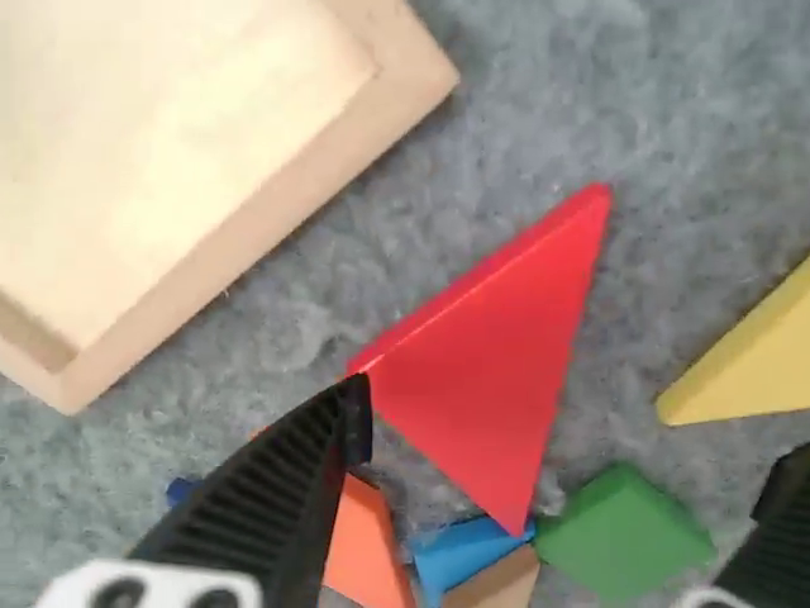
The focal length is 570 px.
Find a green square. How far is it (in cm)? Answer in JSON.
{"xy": [623, 537], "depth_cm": 15.6}
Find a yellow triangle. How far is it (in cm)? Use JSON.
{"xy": [752, 374], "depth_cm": 12.9}
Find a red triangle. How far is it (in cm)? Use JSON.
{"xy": [468, 373], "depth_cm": 13.2}
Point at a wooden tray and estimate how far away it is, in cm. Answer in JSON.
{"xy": [175, 133], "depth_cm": 11.6}
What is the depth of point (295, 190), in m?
0.114
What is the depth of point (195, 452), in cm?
15.9
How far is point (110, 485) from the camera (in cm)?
16.5
